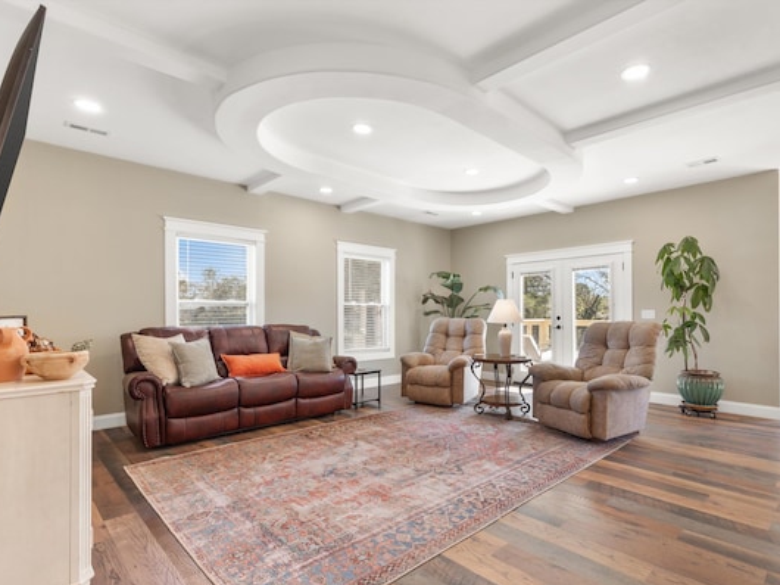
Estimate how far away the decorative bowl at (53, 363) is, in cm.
171.8
